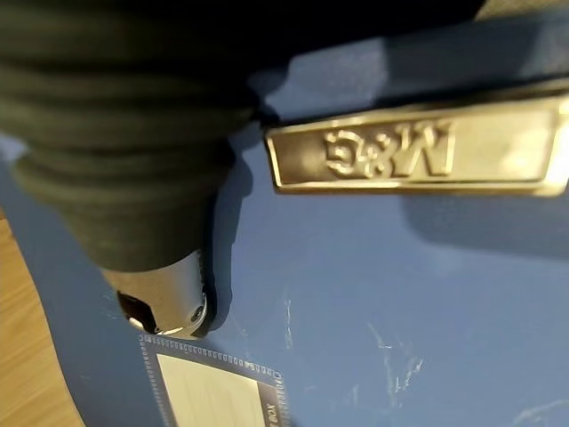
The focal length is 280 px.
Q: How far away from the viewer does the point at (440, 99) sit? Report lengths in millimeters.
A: 54 millimeters
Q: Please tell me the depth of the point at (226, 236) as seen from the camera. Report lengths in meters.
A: 0.091 meters
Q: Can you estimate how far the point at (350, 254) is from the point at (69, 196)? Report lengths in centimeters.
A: 7.0 centimeters
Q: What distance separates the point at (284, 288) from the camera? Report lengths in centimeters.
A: 9.1 centimeters
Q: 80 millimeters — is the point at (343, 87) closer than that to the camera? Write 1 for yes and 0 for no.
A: 1
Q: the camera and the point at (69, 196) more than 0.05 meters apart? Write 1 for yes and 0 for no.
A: 1
